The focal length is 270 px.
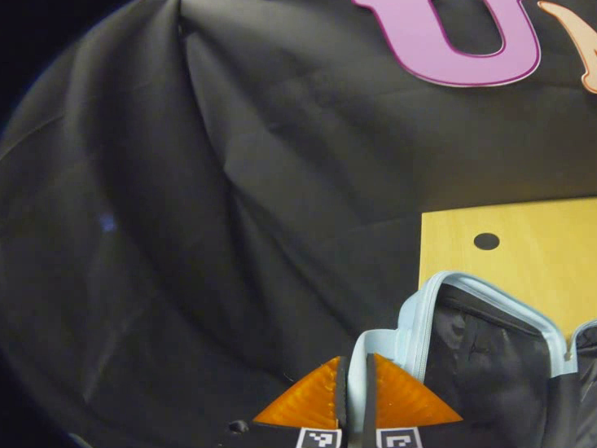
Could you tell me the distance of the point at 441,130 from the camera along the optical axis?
0.422 metres

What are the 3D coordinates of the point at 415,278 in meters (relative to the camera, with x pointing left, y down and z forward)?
(-0.349, 0.184, 0.708)

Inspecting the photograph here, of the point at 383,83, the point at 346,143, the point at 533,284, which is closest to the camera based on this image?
the point at 533,284

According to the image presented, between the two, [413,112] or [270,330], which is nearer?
[413,112]

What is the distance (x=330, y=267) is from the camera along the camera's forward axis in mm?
726

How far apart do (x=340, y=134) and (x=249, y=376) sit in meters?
0.648

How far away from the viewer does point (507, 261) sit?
361 millimetres

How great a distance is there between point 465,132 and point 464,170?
10.1 cm

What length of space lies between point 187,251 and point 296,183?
0.964 ft

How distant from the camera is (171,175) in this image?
46.9 centimetres

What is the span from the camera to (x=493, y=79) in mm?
300

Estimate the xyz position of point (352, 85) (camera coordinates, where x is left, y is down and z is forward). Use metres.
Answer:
(-0.083, -0.301, 0.426)

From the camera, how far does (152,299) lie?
396mm

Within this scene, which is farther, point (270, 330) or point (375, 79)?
point (270, 330)

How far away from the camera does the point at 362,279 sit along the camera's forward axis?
2.436ft

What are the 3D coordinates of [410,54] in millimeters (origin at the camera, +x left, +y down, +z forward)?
(-169, -352, 341)

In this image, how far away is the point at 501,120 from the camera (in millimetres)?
350

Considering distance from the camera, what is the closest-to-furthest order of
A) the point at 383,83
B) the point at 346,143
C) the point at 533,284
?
1. the point at 533,284
2. the point at 383,83
3. the point at 346,143

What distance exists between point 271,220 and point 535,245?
599 millimetres

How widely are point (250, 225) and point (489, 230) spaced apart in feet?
1.772

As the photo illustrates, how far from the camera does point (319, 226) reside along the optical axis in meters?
0.662

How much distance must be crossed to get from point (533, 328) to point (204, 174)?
0.623 m
